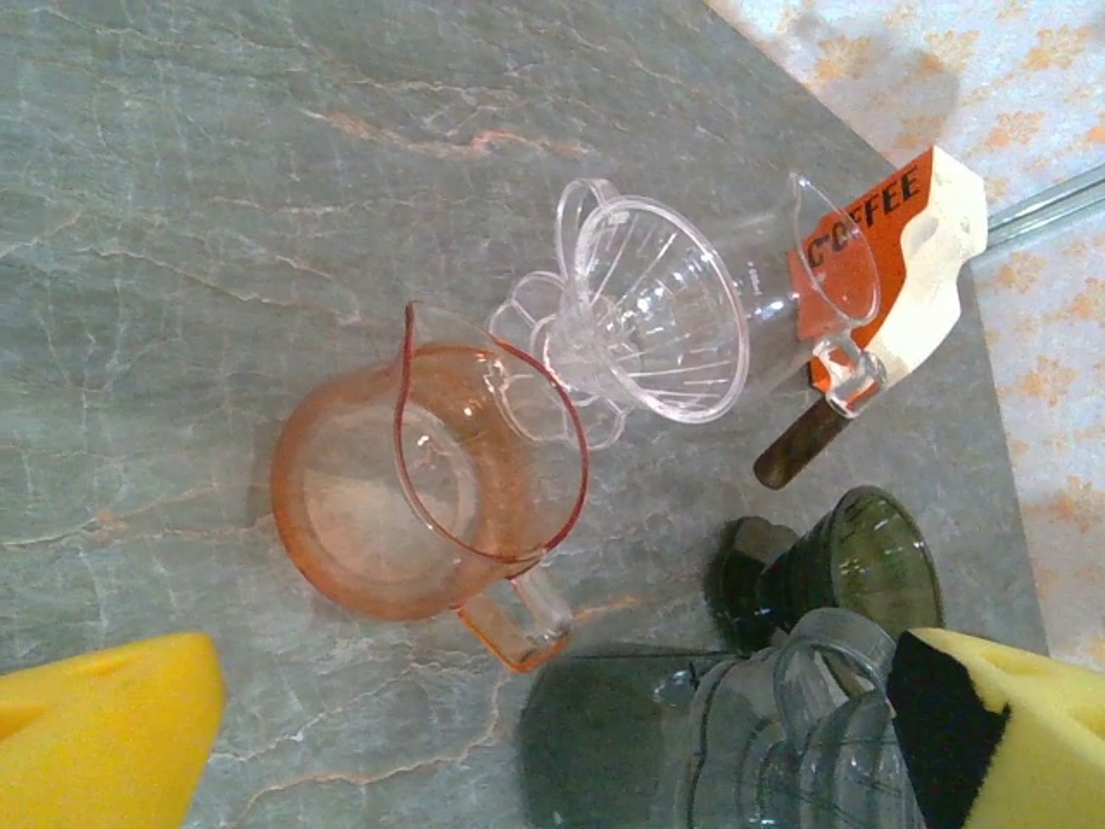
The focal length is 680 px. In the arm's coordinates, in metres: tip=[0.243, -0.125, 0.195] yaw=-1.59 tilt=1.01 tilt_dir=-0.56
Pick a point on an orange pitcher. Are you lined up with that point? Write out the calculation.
Orange pitcher: pixel (432, 467)
Going straight down, the gripper lands at: (219, 671)
Error right in the picture ~ 0.075 m
Error up in the picture ~ 0.085 m
Picture right, in the arm's axes = (cos(yaw), sin(yaw)) = (cos(-1.59), sin(-1.59)) = (-0.019, -1.000)
Picture up, in the arm's axes = (-sin(yaw), cos(yaw)) = (1.000, -0.019)
Move = error right * picture right + error up * picture up = 0.075 * (-0.019, -1.000) + 0.085 * (1.000, -0.019) = (0.084, -0.077) m
Target = tip + move = (0.243, -0.125) + (0.084, -0.077) = (0.327, -0.202) m
Distance to move = sqrt(0.084**2 + (-0.077)**2) = 0.114 m
Lined up (within 0.02 m)? 0.114 >= 0.02, so no
